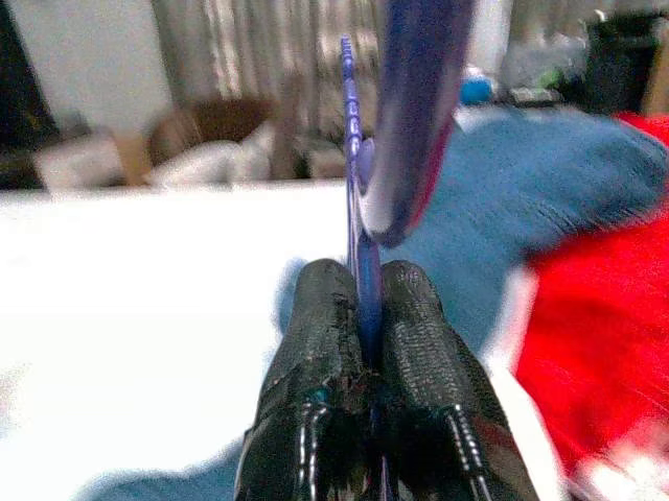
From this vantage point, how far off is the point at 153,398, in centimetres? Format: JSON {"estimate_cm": 35.0}
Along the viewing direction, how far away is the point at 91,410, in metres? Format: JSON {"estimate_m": 0.343}
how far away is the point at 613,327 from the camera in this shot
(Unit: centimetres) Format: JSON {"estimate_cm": 21.0}
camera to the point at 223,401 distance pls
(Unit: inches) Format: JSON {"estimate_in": 13.3}
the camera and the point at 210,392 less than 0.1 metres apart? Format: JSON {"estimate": false}
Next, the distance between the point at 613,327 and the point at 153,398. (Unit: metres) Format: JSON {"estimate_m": 0.331}
